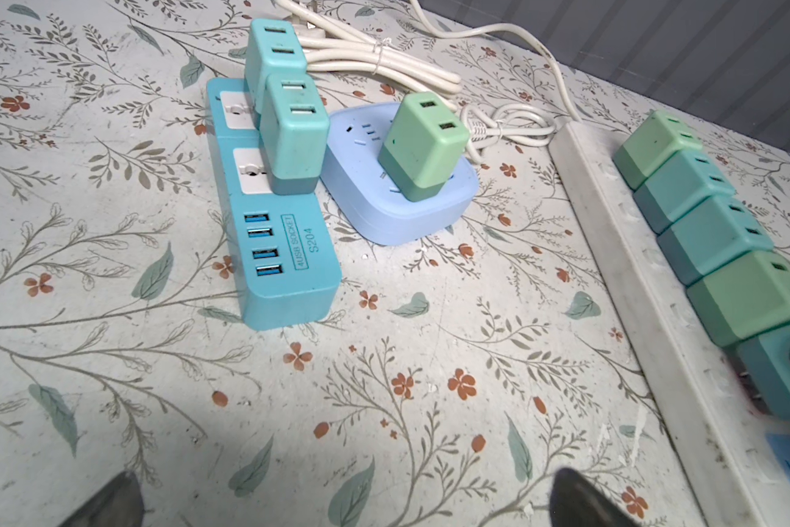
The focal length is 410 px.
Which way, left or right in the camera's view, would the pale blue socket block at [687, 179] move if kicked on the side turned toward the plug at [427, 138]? right
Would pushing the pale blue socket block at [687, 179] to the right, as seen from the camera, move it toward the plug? no
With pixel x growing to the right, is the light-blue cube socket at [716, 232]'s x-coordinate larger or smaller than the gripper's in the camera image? larger
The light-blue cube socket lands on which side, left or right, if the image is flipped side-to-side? left
